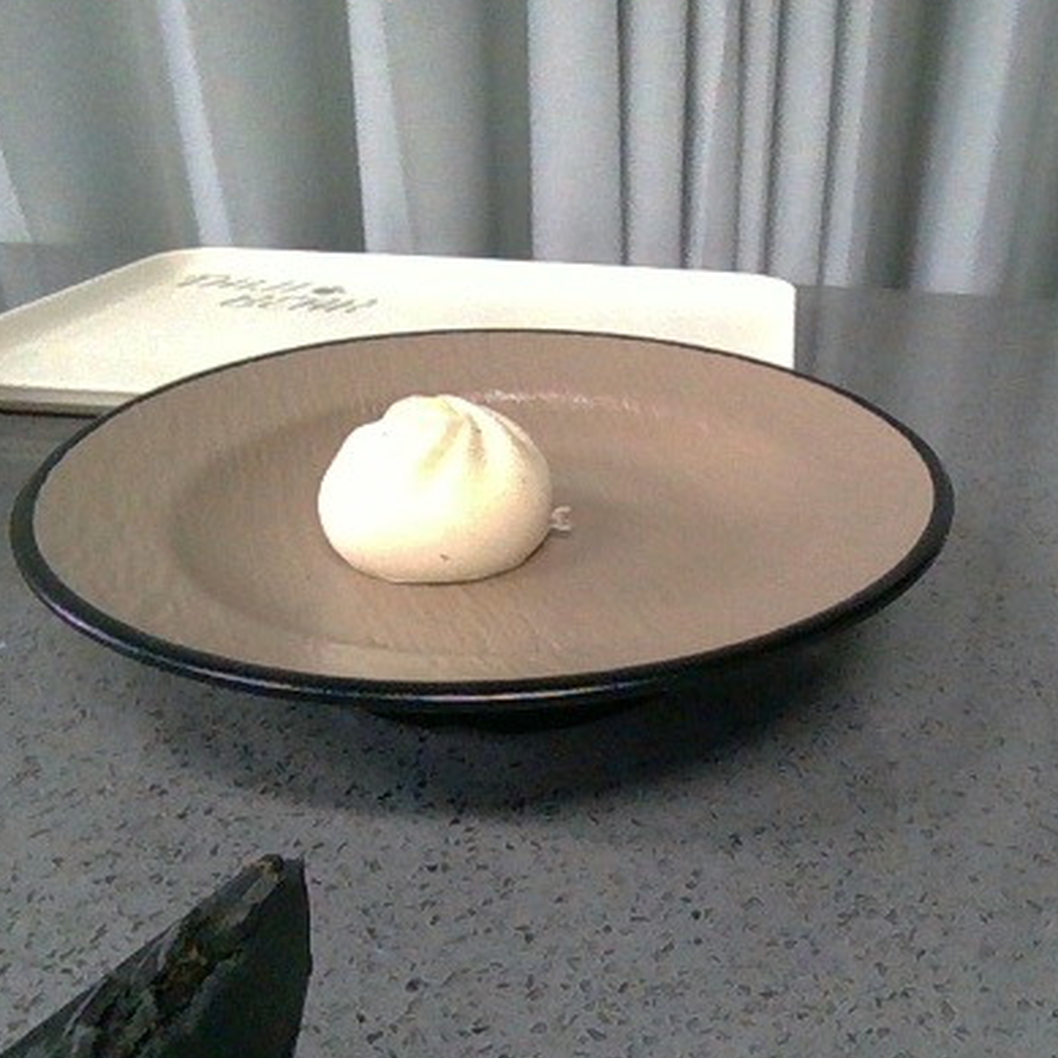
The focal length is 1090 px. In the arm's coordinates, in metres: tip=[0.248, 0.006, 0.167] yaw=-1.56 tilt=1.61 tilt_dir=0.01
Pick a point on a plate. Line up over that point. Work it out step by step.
Plate: at (754, 509)
Spot straight below the gripper: below the picture
Error right in the picture: about 0.022 m
Error up in the picture: about 0.201 m
Picture right, in the arm's axes = (cos(yaw), sin(yaw)) = (cos(-1.56), sin(-1.56)) = (0.011, -1.000)
Picture up, in the arm's axes = (-sin(yaw), cos(yaw)) = (1.000, 0.011)
Move = error right * picture right + error up * picture up = 0.022 * (0.011, -1.000) + 0.201 * (1.000, 0.011) = (0.201, -0.020) m
Target = tip + move = (0.248, 0.006) + (0.201, -0.020) = (0.449, -0.014) m
Distance to move = sqrt(0.201^2 + (-0.020)^2) = 0.202 m
Lined up before the move (within 0.02 m)? 0.202 >= 0.02, so no
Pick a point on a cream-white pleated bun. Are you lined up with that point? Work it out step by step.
Cream-white pleated bun: at (433, 496)
Spot straight below the gripper: below the picture
Error right in the picture: about -0.056 m
Error up in the picture: about 0.160 m
Picture right, in the arm's axes = (cos(yaw), sin(yaw)) = (cos(-1.56), sin(-1.56)) = (0.011, -1.000)
Picture up, in the arm's axes = (-sin(yaw), cos(yaw)) = (1.000, 0.011)
Move = error right * picture right + error up * picture up = -0.056 * (0.011, -1.000) + 0.160 * (1.000, 0.011) = (0.159, 0.058) m
Target = tip + move = (0.248, 0.006) + (0.159, 0.058) = (0.407, 0.064) m
Distance to move = sqrt(0.159^2 + 0.058^2) = 0.169 m
Lined up (within 0.02 m)? 0.169 >= 0.02, so no
